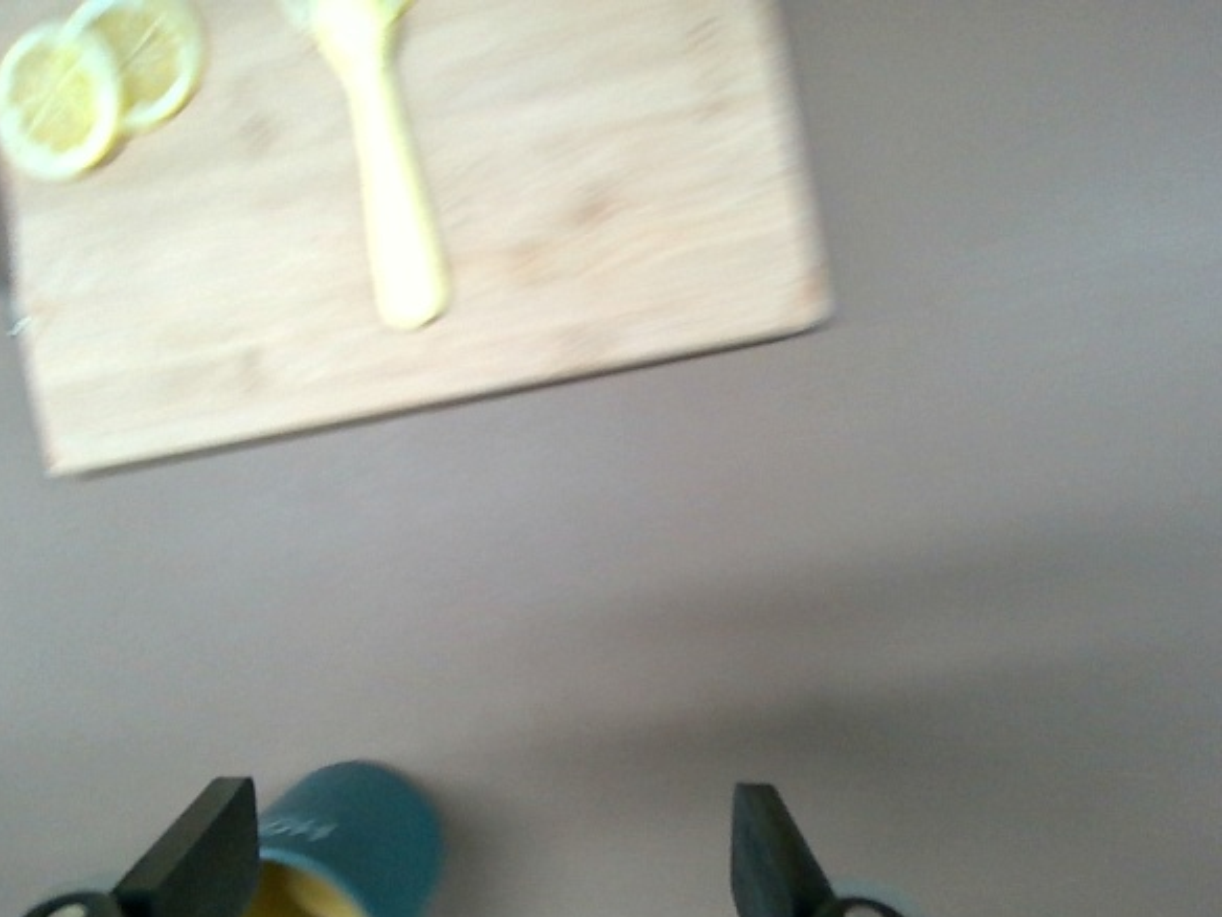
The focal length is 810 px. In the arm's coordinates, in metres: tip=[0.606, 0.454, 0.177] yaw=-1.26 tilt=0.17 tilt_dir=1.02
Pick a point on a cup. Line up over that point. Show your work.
Cup: pixel (342, 888)
Spot straight below the gripper: (575, 650)
Gap right in the picture: about -0.070 m
Gap up in the picture: about -0.065 m
Picture right, in the arm's axes = (cos(yaw), sin(yaw)) = (cos(-1.26), sin(-1.26)) = (0.306, -0.952)
Picture up, in the arm's axes = (-sin(yaw), cos(yaw)) = (0.952, 0.306)
Move = gap right * picture right + gap up * picture up = -0.070 * (0.306, -0.952) + (-0.065) * (0.952, 0.306) = (-0.083, 0.047) m
Target = tip + move = (0.606, 0.454) + (-0.083, 0.047) = (0.523, 0.501) m
Length of the move = sqrt((-0.083)^2 + 0.047^2) = 0.095 m
Lined up already (within 0.02 m)? 0.095 >= 0.02, so no
